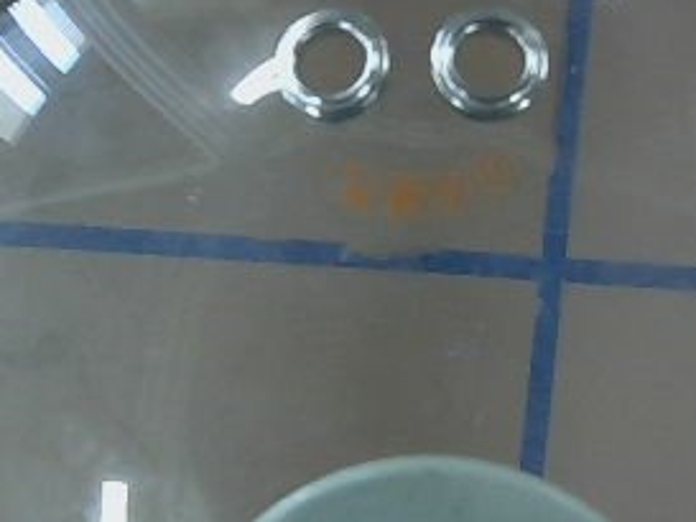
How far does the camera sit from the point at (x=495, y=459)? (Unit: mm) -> 466 mm
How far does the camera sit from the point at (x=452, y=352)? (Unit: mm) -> 458 mm
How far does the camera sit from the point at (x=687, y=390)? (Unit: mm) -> 455 mm
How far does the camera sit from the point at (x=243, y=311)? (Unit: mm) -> 427 mm
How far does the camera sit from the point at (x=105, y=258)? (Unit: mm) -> 410 mm
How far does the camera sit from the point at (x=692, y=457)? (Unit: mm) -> 454 mm
